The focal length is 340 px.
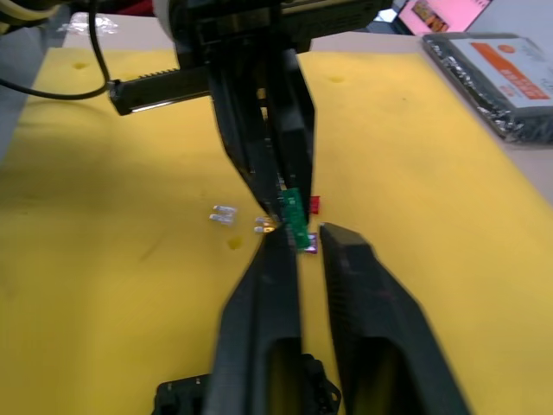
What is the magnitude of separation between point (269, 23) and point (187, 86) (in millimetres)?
50

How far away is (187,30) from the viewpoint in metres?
0.122

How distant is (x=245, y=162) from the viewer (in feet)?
0.399

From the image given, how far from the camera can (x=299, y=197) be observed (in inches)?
4.84

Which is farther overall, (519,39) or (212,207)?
(519,39)

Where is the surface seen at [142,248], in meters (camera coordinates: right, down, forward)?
(-0.096, 0.029, 0.240)

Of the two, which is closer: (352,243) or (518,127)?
(352,243)

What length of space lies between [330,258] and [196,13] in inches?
3.78

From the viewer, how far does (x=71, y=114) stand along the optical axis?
321 millimetres

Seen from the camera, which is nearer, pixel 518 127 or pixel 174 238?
pixel 174 238

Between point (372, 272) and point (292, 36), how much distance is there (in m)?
0.105

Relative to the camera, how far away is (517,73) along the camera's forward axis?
0.510 metres

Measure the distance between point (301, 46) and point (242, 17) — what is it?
1.32 inches

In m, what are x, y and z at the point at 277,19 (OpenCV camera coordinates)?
(0.000, -0.069, 0.125)

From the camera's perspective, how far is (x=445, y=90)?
0.486 meters

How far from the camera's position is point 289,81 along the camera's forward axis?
0.131 meters

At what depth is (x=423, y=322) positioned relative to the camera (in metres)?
0.066

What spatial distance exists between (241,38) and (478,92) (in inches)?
18.00

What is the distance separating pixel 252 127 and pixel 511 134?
0.422 metres

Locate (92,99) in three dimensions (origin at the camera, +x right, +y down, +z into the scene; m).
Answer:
(-0.187, -0.108, 0.339)

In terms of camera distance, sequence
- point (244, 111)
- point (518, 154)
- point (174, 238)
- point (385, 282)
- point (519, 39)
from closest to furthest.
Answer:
point (385, 282) → point (244, 111) → point (174, 238) → point (518, 154) → point (519, 39)

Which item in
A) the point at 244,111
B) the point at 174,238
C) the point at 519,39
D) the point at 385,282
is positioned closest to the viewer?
the point at 385,282

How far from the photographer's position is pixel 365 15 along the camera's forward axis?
0.464 ft
